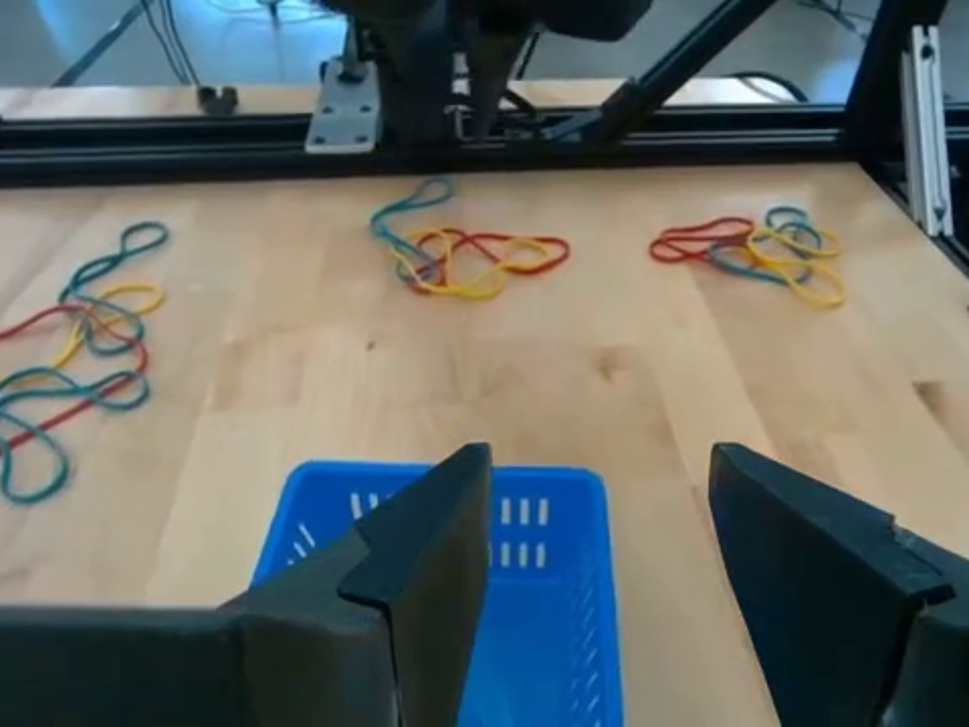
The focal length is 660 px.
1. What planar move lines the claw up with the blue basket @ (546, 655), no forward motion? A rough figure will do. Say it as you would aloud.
Left: one centimetre, down: thirteen centimetres.
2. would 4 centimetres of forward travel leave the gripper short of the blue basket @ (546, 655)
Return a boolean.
True
